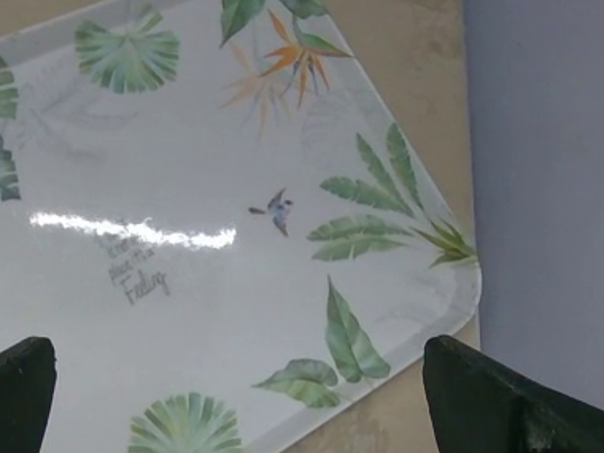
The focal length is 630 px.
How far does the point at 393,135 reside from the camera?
0.467 m

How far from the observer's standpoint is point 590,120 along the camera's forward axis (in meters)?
0.427

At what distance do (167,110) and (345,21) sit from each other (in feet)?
0.539

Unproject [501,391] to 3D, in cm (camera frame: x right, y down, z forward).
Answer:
(3.4, 2.8, 10.8)

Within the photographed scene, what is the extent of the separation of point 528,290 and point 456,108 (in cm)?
15.0

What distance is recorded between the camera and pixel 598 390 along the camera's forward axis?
1.292 ft

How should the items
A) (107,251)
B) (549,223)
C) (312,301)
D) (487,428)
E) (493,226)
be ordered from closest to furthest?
(487,428), (107,251), (312,301), (549,223), (493,226)

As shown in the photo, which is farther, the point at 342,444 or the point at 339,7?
the point at 339,7

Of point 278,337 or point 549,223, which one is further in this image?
point 549,223

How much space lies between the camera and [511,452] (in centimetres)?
10.3

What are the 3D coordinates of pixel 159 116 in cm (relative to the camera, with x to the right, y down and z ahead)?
(-9.5, -7.3, 41.6)

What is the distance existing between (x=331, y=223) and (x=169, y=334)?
13.6 cm

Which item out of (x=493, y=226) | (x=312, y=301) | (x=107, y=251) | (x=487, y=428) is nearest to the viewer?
(x=487, y=428)

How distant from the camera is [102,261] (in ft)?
1.228

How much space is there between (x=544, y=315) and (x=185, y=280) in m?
0.248

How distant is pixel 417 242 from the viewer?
0.454 metres

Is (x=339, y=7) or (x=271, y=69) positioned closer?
(x=271, y=69)

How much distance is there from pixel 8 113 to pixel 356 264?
9.72 inches

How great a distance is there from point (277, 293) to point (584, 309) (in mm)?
196

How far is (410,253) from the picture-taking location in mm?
450

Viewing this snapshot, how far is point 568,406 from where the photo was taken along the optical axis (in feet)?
0.332

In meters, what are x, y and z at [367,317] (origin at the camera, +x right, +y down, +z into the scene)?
(0.044, 0.062, 0.424)

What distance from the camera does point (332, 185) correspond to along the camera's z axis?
0.444m
